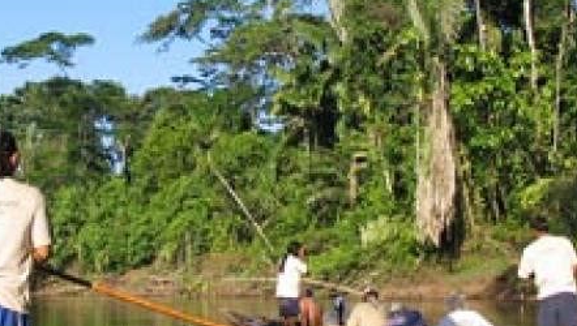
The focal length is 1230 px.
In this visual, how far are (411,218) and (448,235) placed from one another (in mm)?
2832

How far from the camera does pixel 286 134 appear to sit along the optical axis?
133ft

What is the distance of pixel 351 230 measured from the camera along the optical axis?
116ft

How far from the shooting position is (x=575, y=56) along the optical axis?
104 ft

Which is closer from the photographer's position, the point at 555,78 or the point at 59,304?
the point at 555,78

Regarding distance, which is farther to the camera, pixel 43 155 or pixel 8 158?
pixel 43 155

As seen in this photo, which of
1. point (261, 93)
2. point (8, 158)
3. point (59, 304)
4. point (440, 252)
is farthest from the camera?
point (261, 93)

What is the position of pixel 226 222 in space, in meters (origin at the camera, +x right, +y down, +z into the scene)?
(-2.09, 2.00, 41.19)

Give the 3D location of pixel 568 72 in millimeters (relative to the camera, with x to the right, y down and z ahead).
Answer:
(6884, -2227, 30616)

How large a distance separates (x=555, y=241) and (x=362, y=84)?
23.5 m

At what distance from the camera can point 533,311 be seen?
2472cm

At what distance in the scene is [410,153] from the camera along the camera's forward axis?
34.3 meters

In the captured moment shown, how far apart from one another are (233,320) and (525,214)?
42.8 feet

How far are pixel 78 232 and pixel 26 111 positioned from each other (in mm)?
7708

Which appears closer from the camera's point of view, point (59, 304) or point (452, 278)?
point (452, 278)

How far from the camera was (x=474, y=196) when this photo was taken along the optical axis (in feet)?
102

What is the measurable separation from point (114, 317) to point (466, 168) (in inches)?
385

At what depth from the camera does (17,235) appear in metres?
5.61

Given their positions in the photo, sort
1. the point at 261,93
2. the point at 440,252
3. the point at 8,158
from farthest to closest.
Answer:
1. the point at 261,93
2. the point at 440,252
3. the point at 8,158

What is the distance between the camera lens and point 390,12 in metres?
36.2

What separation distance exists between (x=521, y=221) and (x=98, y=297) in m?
16.0

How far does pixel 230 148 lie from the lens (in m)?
41.9

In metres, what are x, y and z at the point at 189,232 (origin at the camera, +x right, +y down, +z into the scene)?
(-3.42, 2.43, 42.49)
